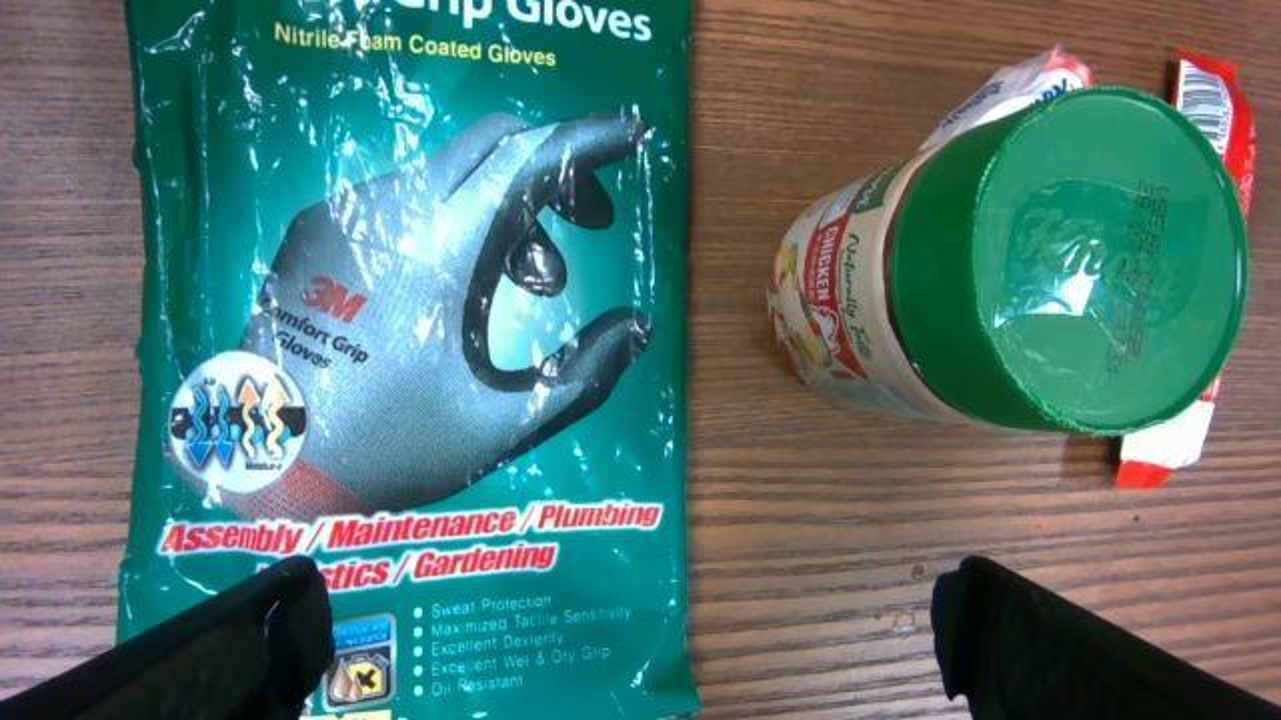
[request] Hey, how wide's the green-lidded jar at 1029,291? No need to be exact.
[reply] approx. 6 cm
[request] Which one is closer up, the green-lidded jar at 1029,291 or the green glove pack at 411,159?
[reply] the green-lidded jar
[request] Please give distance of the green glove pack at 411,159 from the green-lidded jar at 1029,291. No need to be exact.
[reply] approx. 14 cm
